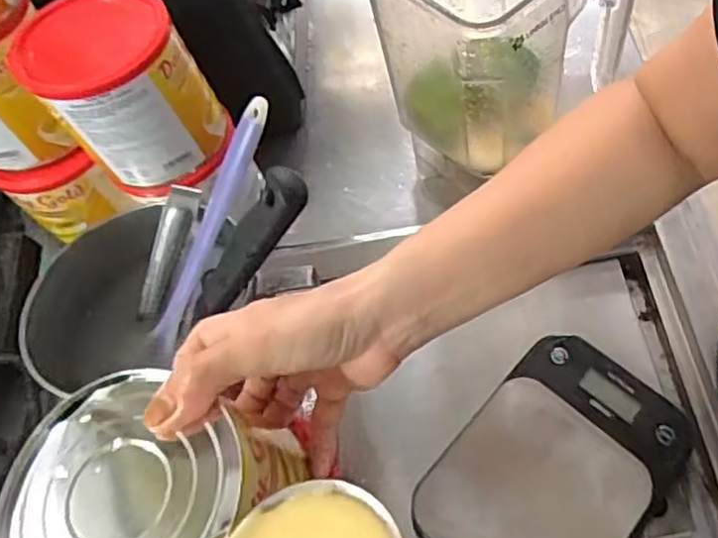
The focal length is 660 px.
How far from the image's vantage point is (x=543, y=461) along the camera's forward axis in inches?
19.57

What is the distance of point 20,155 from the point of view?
561 millimetres

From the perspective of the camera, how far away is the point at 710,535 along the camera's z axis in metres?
0.468

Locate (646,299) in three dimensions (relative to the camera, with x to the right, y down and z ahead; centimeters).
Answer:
(26.8, 3.0, 58.5)

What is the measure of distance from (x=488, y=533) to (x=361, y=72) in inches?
18.88

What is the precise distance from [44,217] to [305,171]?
0.718 feet

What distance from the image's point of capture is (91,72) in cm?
54.0

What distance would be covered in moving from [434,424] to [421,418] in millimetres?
12

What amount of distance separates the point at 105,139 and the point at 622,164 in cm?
35.3

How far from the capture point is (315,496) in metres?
0.287

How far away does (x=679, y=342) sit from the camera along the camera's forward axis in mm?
532

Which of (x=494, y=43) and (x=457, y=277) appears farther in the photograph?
(x=494, y=43)

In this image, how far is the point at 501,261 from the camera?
33.2 cm

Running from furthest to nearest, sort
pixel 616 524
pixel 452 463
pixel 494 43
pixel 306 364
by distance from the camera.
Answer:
pixel 452 463
pixel 616 524
pixel 494 43
pixel 306 364

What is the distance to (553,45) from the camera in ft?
1.515

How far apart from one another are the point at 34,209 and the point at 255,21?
23.8cm

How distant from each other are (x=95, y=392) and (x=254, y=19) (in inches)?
15.27

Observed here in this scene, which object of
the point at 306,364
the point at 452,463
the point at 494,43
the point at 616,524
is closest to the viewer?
the point at 306,364

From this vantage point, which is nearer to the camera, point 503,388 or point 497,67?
point 497,67

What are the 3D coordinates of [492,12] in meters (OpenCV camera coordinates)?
(0.122, -0.237, 0.576)

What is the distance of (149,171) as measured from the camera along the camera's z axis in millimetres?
524

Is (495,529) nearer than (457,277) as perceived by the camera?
No

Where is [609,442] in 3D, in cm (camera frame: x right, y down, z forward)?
(18.9, 13.1, 48.8)
